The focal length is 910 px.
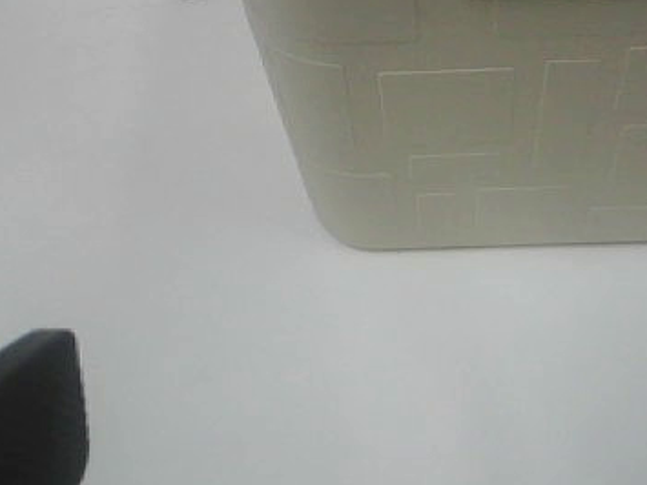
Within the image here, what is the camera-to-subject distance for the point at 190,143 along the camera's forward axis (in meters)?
0.494

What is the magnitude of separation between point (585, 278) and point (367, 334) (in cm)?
10.5

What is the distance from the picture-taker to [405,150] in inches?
14.16

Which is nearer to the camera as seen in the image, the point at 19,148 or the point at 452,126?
the point at 452,126

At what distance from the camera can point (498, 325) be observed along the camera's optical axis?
16.18 inches

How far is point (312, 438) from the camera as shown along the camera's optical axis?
1.293ft

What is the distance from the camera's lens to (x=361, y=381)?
0.405 m

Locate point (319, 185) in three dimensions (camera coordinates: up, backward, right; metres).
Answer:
(0.025, -0.398, -0.002)

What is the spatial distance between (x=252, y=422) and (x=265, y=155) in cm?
14.5

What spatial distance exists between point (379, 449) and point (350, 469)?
1.4 centimetres

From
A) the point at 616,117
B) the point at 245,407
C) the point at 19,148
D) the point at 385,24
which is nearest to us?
the point at 385,24

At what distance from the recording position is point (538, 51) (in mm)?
301

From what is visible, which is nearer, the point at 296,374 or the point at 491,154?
the point at 491,154

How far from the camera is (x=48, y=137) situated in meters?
0.508

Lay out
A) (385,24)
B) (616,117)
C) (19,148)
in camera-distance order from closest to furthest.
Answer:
(385,24) < (616,117) < (19,148)

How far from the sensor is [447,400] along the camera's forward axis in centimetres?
39.5

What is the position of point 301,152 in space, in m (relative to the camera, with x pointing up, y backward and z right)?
(0.038, -0.381, -0.009)

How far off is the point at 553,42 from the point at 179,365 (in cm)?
22.2

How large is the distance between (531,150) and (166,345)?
0.613 feet

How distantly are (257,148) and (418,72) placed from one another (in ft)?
0.604

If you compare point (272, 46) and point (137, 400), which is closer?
point (272, 46)

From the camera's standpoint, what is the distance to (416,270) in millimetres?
432

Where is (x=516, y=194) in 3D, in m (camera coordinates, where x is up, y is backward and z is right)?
(0.020, -0.385, 0.083)
